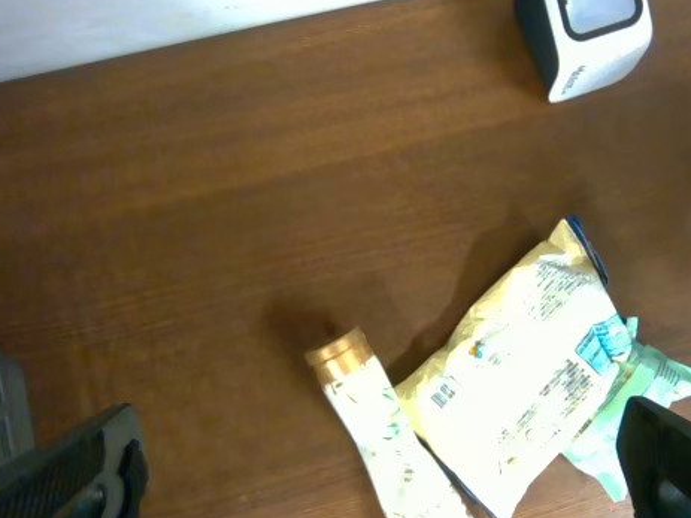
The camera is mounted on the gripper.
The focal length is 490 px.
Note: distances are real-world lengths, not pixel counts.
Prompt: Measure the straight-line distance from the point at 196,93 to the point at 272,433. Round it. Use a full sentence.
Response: The point at 272,433 lies at a distance from the point at 196,93 of about 32 cm.

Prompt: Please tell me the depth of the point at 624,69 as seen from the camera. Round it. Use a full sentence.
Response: The depth of the point at 624,69 is 42 cm.

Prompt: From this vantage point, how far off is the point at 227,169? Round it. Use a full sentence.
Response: The z-distance from the camera to the point at 227,169 is 45 cm.

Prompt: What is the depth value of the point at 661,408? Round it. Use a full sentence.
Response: Along the camera's viewing axis, the point at 661,408 is 8 cm out.

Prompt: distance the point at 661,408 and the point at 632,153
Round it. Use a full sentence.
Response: A string stretched from the point at 661,408 to the point at 632,153 would measure 43 cm.

